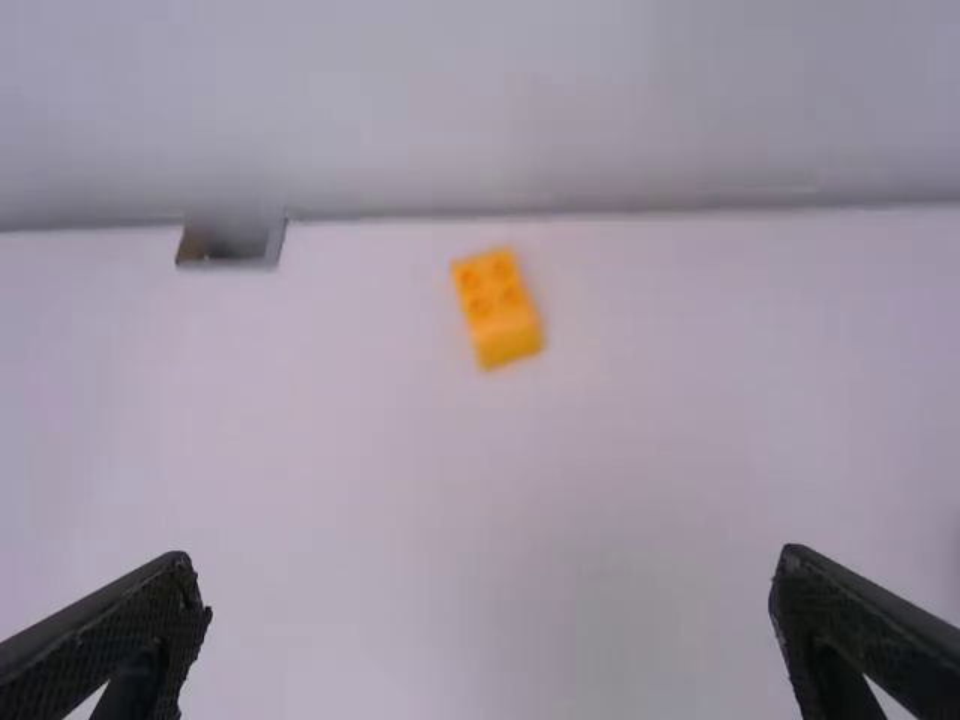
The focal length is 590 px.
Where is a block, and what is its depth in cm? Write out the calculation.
Position in the image: (498, 308)
Endpoints: (482, 254), (514, 359)
Size in pixels = sqrt((514 - 482)^2 + (359 - 254)^2) = 110 px
True size ≈ 5.6 cm
Distance from the camera = focal length * true size / size in pixels = 590 * 5.6 / 110 = 30.0 cm
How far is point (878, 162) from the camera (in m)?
0.306
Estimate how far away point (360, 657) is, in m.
0.248
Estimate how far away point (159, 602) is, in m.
0.084
